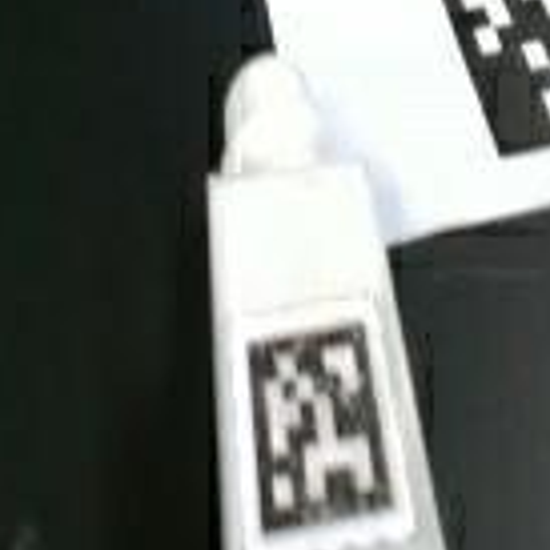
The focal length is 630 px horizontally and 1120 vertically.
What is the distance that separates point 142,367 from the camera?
13.4cm

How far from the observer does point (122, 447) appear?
127 millimetres

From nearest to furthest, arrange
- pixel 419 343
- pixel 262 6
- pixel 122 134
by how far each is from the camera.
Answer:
1. pixel 419 343
2. pixel 122 134
3. pixel 262 6

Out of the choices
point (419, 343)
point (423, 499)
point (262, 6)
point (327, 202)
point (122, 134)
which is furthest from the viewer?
point (262, 6)

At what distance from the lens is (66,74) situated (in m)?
0.170

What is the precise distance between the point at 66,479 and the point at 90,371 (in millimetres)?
15

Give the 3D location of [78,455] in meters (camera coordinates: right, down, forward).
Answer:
(-0.039, 0.020, 0.126)

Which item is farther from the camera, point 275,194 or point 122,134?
point 122,134

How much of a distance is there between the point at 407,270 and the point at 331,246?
4.3 cm

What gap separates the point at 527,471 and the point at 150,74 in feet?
0.356

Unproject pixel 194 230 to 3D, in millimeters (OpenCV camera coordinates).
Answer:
(-19, -6, 150)

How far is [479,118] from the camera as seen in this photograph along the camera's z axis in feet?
0.552

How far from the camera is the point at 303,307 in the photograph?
10.4 centimetres

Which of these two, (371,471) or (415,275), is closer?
(371,471)

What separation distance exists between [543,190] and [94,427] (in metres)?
0.112

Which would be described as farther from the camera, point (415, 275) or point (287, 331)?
point (415, 275)

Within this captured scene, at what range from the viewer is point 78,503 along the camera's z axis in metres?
0.122

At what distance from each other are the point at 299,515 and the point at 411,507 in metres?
0.016

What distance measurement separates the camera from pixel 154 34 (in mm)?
178

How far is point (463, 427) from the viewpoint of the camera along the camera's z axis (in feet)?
0.431

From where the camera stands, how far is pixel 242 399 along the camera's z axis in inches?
3.81

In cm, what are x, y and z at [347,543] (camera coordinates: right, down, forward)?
(1.0, 2.1, 8.8)
